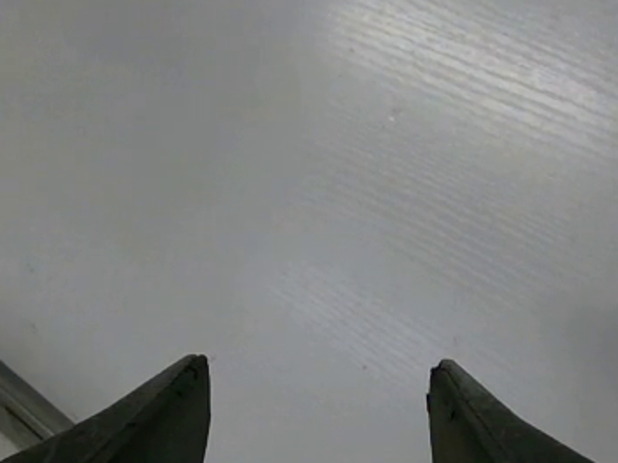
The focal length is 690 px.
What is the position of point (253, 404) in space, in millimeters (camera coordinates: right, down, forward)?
(-31, 97, 382)

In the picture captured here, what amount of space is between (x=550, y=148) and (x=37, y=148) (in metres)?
0.326

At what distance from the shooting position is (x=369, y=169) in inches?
12.93

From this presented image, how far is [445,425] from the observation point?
0.396 ft

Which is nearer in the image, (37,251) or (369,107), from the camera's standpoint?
(369,107)

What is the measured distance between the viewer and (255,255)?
37.0cm

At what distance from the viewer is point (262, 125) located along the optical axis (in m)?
0.360

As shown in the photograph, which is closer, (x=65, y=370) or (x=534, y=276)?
(x=534, y=276)

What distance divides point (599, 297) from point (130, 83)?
0.280 m

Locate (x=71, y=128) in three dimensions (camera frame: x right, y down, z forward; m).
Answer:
(-0.147, -0.063, 0.439)

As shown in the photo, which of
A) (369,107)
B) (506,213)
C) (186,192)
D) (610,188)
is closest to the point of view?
(610,188)

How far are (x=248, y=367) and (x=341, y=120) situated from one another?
0.476ft

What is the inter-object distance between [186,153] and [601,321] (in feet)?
0.765

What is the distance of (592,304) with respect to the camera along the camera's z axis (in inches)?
10.93

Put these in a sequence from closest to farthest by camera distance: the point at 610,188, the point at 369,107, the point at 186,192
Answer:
the point at 610,188 → the point at 369,107 → the point at 186,192

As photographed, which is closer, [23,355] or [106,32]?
[106,32]

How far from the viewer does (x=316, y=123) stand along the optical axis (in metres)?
0.342

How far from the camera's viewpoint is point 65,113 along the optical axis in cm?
44.0

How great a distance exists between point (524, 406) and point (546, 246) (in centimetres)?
7.2

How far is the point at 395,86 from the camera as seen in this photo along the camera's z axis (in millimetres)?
318

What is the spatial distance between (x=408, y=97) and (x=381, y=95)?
13mm

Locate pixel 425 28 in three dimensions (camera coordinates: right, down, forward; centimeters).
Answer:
(5.2, -8.9, 30.7)

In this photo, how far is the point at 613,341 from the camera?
27.4 cm
